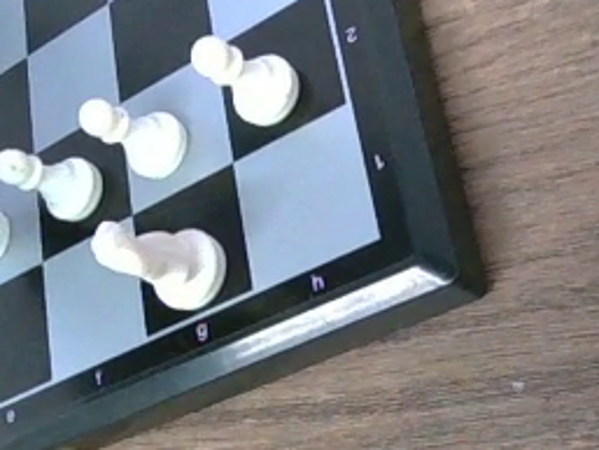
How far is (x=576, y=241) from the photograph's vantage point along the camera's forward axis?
17.6cm

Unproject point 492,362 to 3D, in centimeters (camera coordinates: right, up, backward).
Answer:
(3.9, -2.8, -18.0)

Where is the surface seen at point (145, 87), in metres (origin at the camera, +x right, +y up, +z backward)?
(-0.037, 0.034, -0.240)

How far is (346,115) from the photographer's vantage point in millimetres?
199

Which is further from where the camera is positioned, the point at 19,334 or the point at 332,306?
the point at 19,334

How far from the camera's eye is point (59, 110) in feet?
0.846

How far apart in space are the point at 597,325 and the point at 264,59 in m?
0.094

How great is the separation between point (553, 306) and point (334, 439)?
0.057m

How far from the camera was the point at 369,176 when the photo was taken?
0.191m

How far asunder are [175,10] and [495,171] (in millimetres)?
96

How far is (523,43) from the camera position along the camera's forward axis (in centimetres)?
19.6

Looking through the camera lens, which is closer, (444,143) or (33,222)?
(444,143)

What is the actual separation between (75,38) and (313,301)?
4.53 inches

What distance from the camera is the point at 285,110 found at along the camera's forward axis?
207 millimetres

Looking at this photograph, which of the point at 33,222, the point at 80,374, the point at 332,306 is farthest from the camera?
the point at 33,222

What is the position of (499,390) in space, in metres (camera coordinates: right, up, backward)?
(0.040, -0.033, -0.177)

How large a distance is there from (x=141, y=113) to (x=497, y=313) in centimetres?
10.7

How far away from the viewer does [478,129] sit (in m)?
0.197

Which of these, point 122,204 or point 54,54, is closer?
point 122,204

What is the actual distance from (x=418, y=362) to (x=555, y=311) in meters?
0.032

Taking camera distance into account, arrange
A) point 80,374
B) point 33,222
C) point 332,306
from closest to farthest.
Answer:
point 332,306 → point 80,374 → point 33,222

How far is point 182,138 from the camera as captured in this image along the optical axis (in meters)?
0.224

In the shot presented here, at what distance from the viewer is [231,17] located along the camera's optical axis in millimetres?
228
